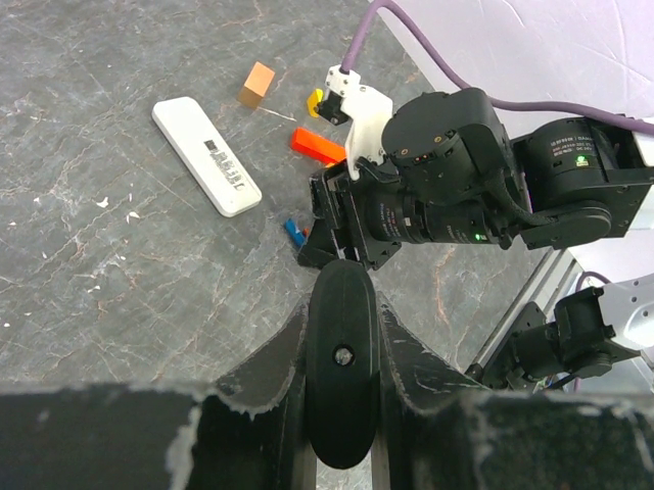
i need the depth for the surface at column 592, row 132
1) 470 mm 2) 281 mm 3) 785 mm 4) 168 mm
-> 2
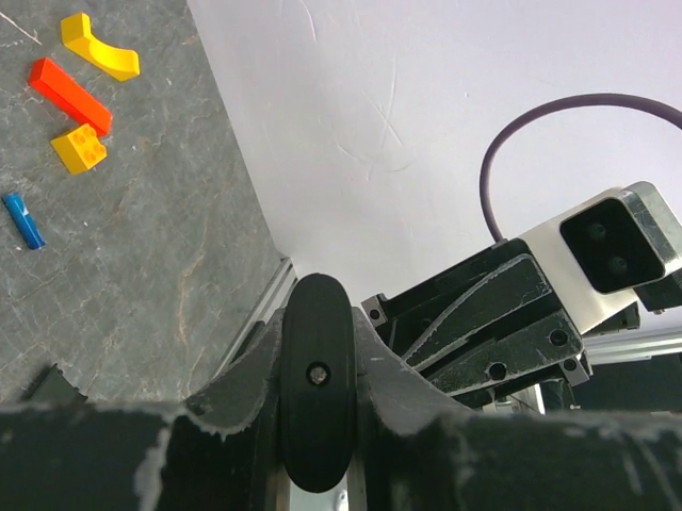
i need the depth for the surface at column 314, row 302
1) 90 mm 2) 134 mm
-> 1
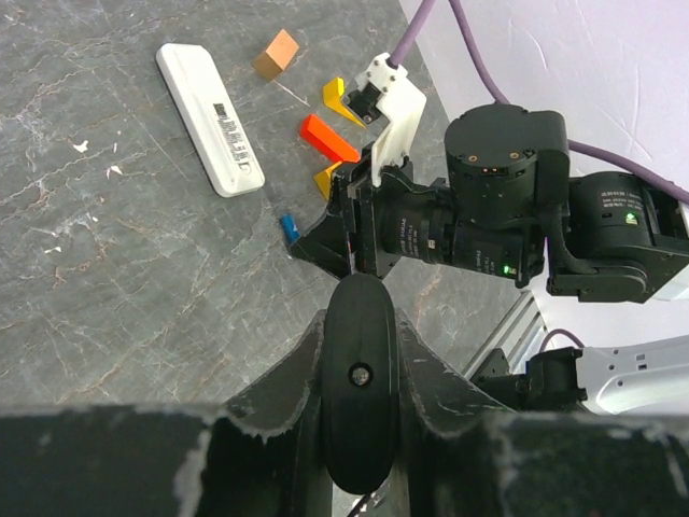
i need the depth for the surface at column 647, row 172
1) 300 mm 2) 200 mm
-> 1
